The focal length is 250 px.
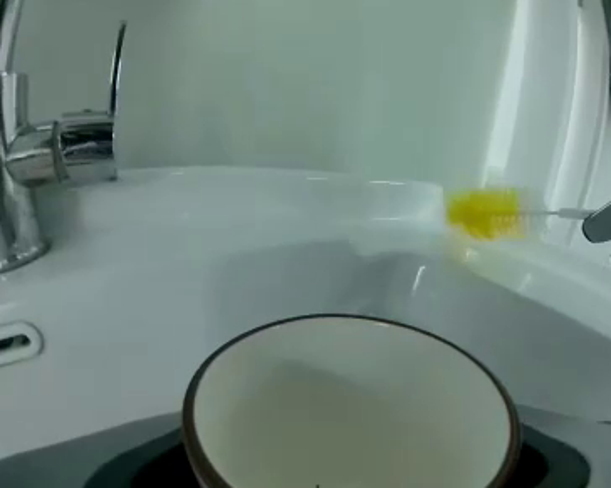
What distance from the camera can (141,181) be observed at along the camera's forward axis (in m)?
0.184

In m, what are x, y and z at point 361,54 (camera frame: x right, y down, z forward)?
(0.089, -0.341, 0.401)

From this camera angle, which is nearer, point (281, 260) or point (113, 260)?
point (113, 260)

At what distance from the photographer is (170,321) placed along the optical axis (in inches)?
5.07

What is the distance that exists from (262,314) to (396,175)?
449 mm

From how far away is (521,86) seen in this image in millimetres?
644

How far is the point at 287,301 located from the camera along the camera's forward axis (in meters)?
0.169

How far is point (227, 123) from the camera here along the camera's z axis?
33.5 cm

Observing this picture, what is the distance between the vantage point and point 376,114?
0.453 m

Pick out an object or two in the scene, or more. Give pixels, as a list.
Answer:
- chrome tap (0,146)

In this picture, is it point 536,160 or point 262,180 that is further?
point 536,160

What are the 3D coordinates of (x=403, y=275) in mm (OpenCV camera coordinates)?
(86, 27, 211)

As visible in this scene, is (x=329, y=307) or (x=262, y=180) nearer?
(x=329, y=307)

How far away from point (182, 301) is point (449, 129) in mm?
654

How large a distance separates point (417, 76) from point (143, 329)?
0.622 metres

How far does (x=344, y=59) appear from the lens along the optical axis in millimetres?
389

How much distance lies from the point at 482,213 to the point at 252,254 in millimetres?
210

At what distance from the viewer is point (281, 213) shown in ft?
0.764
